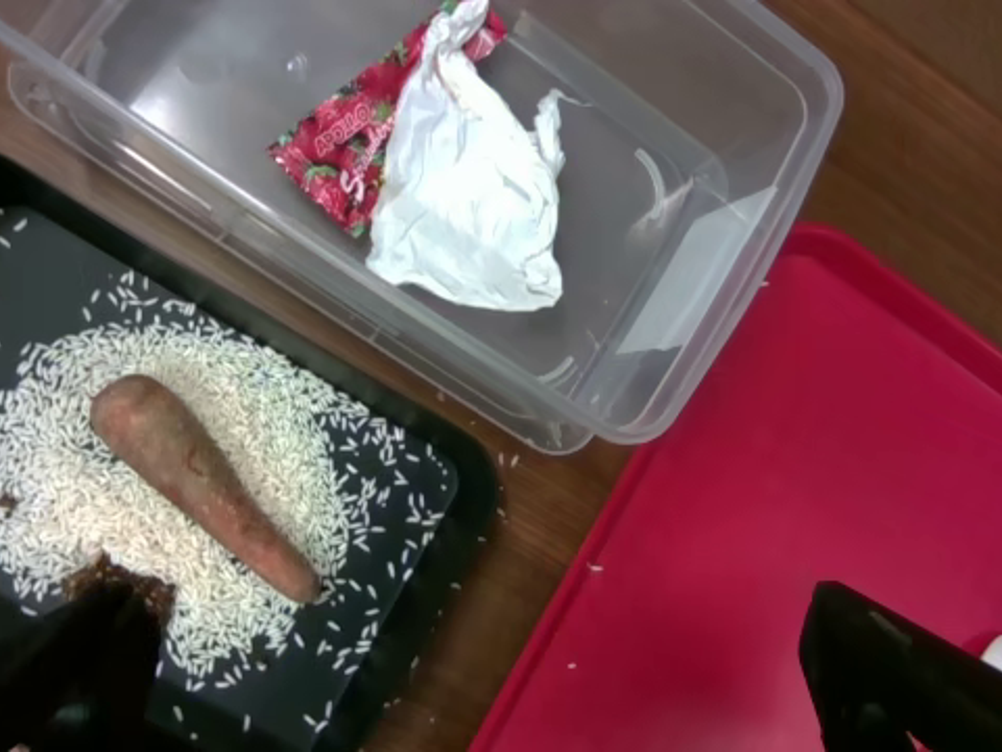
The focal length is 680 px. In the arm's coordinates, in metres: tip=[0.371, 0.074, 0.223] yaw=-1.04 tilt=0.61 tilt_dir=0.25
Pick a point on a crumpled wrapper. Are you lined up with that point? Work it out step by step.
Crumpled wrapper: pixel (447, 178)
Where the gripper would land, going straight down: (383, 511)
Offset right in the picture ≈ 0.023 m
Offset up in the picture ≈ 0.149 m
Picture right, in the arm's axes = (cos(yaw), sin(yaw)) = (cos(-1.04), sin(-1.04)) = (0.506, -0.862)
Picture up, in the arm's axes = (-sin(yaw), cos(yaw)) = (0.862, 0.506)
Move = offset right × picture right + offset up × picture up = 0.023 × (0.506, -0.862) + 0.149 × (0.862, 0.506) = (0.140, 0.056) m
New position = tip + move = (0.371, 0.074) + (0.140, 0.056) = (0.511, 0.130) m
Length of the move = √(0.140² + 0.056²) = 0.151 m
Lined up (within 0.02 m)? 0.151 ≥ 0.02, so no
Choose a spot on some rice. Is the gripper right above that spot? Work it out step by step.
Rice: pixel (19, 481)
Where the gripper would land, going straight down: (383, 511)
Offset right in the picture ≈ -0.157 m
Offset up in the picture ≈ 0.013 m
Picture right, in the arm's axes = (cos(yaw), sin(yaw)) = (cos(-1.04), sin(-1.04)) = (0.506, -0.862)
Picture up, in the arm's axes = (-sin(yaw), cos(yaw)) = (0.862, 0.506)
Move = offset right × picture right + offset up × picture up = -0.157 × (0.506, -0.862) + 0.013 × (0.862, 0.506) = (-0.068, 0.142) m
New position = tip + move = (0.371, 0.074) + (-0.068, 0.142) = (0.303, 0.216) m
Length of the move = √((-0.068)² + 0.142²) = 0.157 m
Lined up (within 0.02 m)? 0.157 ≥ 0.02, so no
